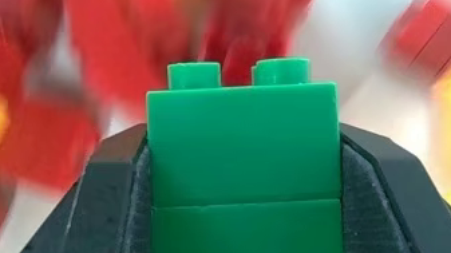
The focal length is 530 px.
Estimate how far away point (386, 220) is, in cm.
6.8
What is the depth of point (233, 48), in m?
0.173
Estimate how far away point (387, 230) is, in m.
0.067
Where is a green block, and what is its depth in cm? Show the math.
Position in the image: (244, 196)
Opposite edges: (147, 136), (337, 127)
Size in the image = sqrt((337 - 147)**2 + (136 - 127)**2) = 190 px
Actual size ~ 3.1 cm
Depth = focal length * actual size / size in the image = 530 * 3.1 / 190 = 8.6 cm
